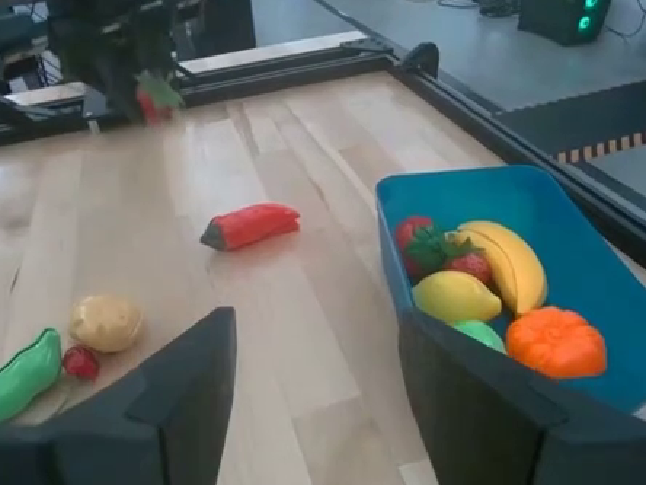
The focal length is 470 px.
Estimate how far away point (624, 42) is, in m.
2.778
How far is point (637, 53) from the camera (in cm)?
265.2
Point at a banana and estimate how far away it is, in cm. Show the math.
Location: (507, 259)
Opposite edges: (492, 272), (527, 245)
Apparent size = sqrt((527 - 492)^2 + (272 - 245)^2) = 44 px
Physical size ≈ 3.2 cm
Depth = focal length * physical size / apparent size = 470 * 3.2 / 44 = 34.2 cm
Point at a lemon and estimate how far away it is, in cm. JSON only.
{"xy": [453, 297], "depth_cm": 29.8}
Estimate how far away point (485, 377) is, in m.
0.070
